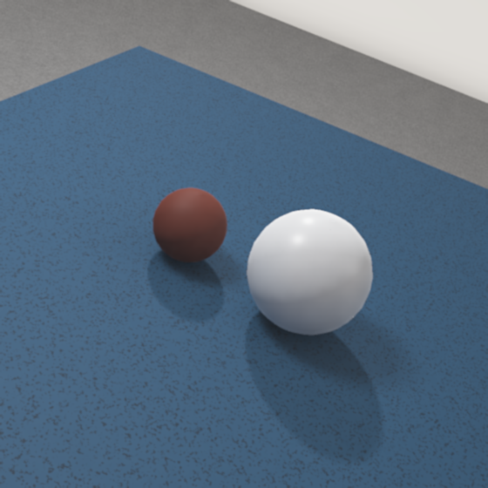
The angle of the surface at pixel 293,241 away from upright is 42 deg.
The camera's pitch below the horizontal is 29 deg.
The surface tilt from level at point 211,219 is 48 deg.
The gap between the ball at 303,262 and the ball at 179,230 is 21 millimetres.
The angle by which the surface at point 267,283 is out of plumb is 0 deg.
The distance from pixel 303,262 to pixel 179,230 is 77 millimetres.
